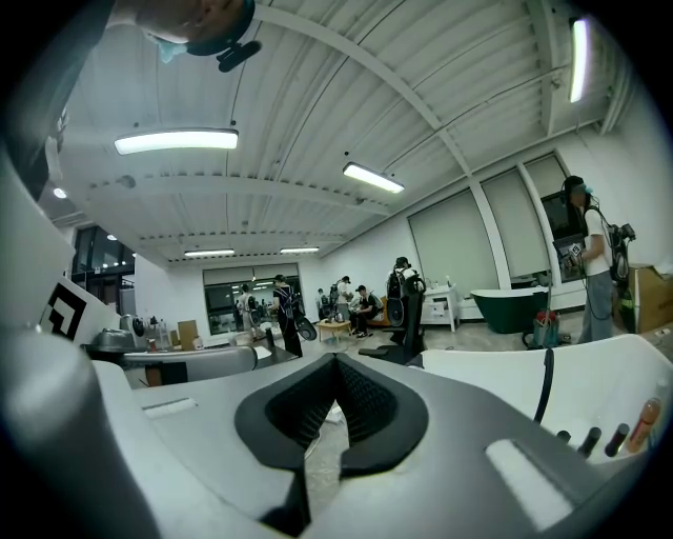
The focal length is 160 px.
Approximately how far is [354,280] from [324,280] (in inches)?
38.92

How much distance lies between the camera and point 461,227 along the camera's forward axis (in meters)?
2.550

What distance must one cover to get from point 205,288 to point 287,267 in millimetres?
2742

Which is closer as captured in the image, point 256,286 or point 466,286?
point 466,286

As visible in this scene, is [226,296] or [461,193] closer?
[461,193]

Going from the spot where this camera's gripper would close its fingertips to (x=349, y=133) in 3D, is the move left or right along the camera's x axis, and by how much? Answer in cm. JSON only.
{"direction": "right", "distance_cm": 15.0}

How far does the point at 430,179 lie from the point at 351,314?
11.180 feet

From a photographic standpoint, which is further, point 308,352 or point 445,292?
point 308,352

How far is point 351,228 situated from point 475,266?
3223mm

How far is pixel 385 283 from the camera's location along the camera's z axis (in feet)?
13.438

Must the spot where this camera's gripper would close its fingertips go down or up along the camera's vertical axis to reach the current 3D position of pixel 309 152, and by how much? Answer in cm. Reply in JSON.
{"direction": "up", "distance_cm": 153.1}

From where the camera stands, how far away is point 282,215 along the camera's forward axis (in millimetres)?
2986

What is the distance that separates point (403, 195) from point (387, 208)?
506mm

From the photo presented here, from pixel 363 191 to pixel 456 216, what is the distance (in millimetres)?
1920

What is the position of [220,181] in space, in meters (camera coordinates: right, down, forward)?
(-1.478, -1.150, 1.570)

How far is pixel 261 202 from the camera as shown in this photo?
241.4 cm

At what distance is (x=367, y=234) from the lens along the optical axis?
4.454 meters

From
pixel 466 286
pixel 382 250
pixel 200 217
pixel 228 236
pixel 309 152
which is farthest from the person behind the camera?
pixel 382 250

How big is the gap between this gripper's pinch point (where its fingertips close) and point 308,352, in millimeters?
3259

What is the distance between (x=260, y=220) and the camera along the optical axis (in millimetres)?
2942

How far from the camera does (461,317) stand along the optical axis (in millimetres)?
2517

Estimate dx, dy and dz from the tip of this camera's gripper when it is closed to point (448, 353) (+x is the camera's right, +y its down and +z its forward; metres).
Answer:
(0.749, 0.486, 0.753)

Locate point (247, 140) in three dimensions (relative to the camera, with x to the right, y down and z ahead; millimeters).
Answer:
(-952, -1403, 1257)

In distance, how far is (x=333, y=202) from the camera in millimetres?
2575

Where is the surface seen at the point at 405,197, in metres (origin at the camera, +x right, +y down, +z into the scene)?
(1.493, -1.642, 3.114)

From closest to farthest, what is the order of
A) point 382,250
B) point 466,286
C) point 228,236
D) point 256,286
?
1. point 466,286
2. point 228,236
3. point 382,250
4. point 256,286

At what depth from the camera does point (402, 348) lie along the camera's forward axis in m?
1.355
